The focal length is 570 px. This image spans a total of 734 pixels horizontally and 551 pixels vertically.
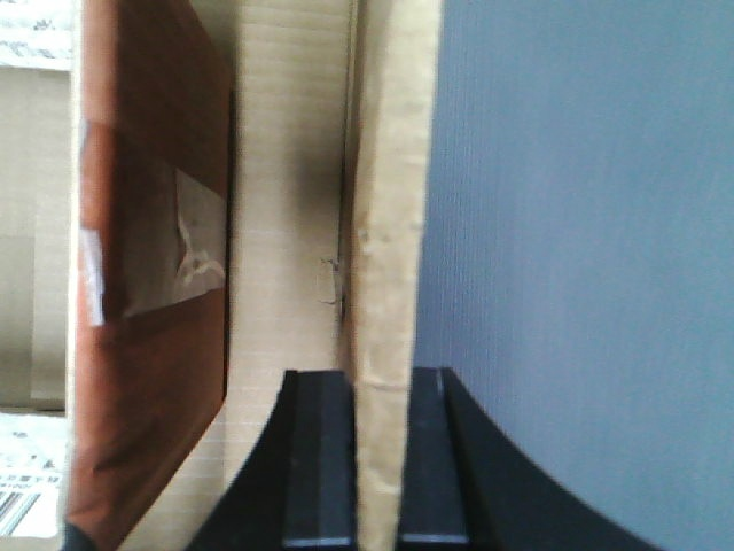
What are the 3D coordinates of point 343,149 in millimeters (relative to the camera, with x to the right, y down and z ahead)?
(-11, -49, 259)

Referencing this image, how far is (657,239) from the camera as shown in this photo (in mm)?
342

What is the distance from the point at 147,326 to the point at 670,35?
1.133ft

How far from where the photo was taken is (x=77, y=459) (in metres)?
0.12

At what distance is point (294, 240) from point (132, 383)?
5.22 inches

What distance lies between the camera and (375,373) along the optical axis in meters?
0.08

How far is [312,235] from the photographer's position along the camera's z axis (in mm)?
258

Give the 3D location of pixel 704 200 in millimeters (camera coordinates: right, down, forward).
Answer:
(204, -35, 347)

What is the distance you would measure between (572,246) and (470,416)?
0.27 metres

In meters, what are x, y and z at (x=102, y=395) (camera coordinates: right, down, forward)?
(-0.055, 0.029, 0.119)

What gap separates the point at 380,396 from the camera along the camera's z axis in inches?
3.20

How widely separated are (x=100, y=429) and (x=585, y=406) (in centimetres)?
29.0

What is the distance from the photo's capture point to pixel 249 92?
0.827 feet

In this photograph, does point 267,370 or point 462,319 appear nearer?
point 267,370

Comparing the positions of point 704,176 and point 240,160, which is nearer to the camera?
point 240,160

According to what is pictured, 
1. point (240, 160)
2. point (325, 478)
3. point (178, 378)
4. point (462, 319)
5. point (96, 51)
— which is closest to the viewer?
point (325, 478)

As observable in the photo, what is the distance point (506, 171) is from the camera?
33.1cm

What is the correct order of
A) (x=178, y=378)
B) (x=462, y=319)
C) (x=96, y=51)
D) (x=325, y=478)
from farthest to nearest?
(x=462, y=319)
(x=178, y=378)
(x=96, y=51)
(x=325, y=478)

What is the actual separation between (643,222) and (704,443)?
0.451ft

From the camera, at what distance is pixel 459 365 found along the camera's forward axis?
32.6 cm

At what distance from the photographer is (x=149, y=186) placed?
134mm

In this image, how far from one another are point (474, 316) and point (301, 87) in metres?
0.16

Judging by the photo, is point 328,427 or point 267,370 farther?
point 267,370
